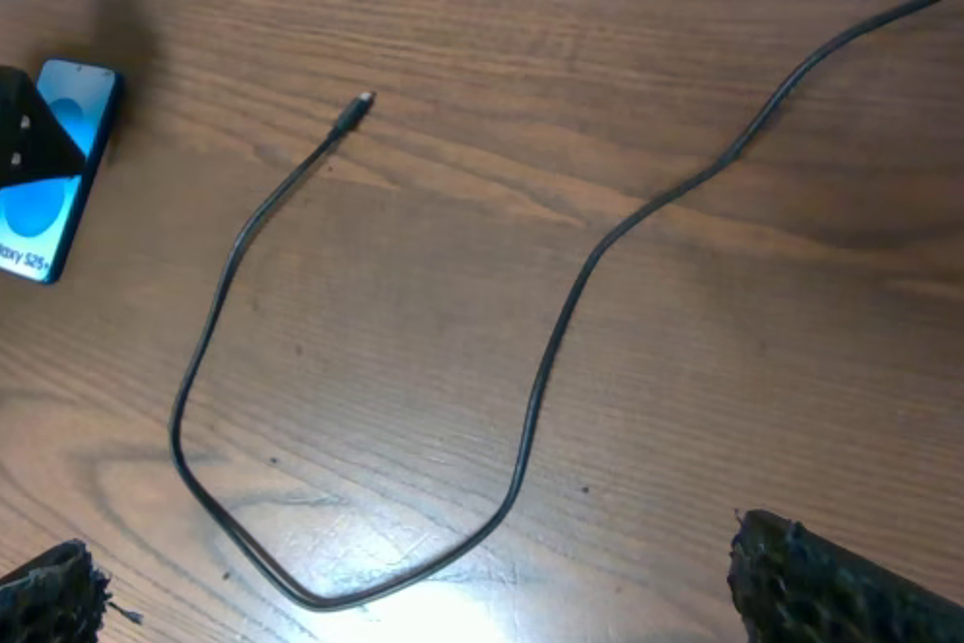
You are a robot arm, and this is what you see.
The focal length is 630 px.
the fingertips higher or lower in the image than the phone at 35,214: Lower.
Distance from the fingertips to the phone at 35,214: 44.0cm.
